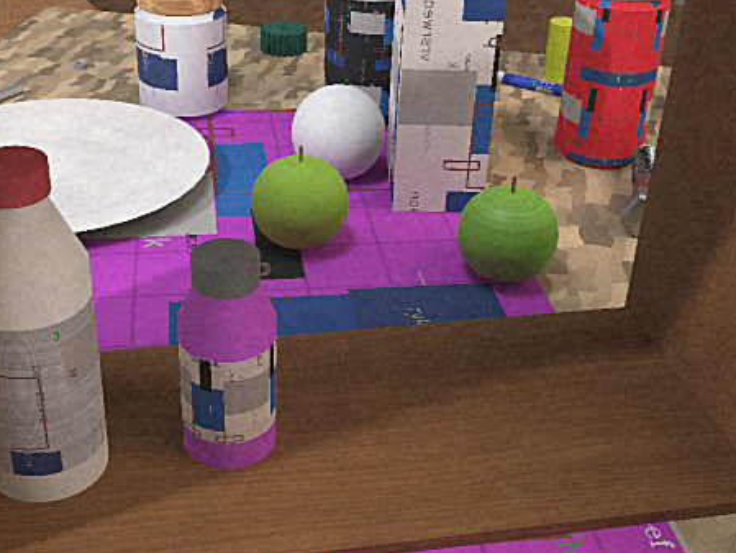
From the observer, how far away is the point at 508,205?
624 millimetres

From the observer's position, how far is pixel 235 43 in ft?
3.316

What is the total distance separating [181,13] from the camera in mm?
798

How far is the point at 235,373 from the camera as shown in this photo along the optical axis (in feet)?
1.511

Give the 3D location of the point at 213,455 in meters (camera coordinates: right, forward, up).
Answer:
(-0.070, 0.484, -0.081)

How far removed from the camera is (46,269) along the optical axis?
413mm

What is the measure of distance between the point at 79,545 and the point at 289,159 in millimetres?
293

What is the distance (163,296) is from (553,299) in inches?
9.08

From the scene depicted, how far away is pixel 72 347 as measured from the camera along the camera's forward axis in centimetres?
43.4

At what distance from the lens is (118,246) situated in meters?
0.670

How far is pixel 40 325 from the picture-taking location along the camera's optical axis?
1.374ft

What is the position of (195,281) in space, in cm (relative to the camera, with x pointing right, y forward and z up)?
(-7.3, 45.0, -0.2)

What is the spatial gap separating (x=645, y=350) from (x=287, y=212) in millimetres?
221

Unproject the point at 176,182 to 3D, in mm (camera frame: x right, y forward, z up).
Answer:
(-130, 720, 63)

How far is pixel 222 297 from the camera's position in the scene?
448mm
